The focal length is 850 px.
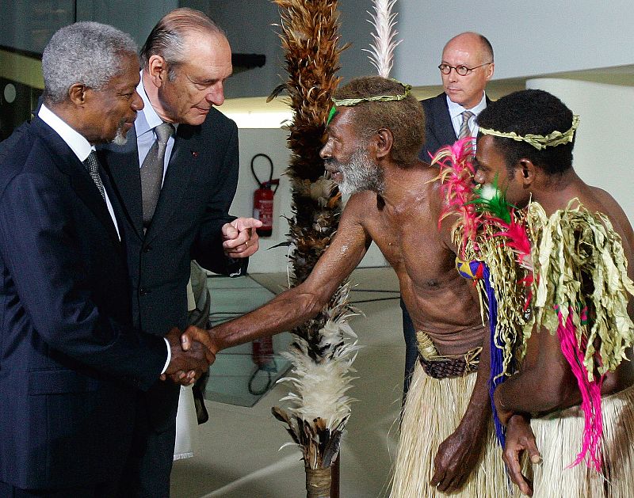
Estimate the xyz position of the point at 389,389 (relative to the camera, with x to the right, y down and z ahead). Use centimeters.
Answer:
(43, 84, 506)

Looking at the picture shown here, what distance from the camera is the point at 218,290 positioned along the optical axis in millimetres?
9070

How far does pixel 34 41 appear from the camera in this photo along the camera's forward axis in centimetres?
595

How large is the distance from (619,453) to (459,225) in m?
0.58

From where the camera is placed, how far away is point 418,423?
236 cm

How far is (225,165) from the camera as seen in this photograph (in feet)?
8.37

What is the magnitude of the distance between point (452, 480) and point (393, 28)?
513cm

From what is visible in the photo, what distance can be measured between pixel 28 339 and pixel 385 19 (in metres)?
1.82

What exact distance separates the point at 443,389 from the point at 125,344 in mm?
881

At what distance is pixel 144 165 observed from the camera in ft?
7.63

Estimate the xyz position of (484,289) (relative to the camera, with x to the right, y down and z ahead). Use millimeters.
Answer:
(355, 86, 1792)

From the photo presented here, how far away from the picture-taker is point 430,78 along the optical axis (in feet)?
21.0

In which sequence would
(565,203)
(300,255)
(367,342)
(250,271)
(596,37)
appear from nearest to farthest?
1. (565,203)
2. (300,255)
3. (596,37)
4. (367,342)
5. (250,271)

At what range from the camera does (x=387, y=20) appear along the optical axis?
3.04m

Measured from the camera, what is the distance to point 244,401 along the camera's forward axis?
16.1 ft

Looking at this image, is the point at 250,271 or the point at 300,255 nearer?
the point at 300,255

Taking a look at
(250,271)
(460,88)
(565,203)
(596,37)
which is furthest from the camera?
(250,271)

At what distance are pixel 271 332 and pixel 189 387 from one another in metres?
1.26

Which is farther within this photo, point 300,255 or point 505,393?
point 300,255

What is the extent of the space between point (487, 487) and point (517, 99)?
970mm

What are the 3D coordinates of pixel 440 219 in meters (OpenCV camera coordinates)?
(0.29, -0.07, 1.98)

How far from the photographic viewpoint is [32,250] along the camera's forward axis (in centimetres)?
171
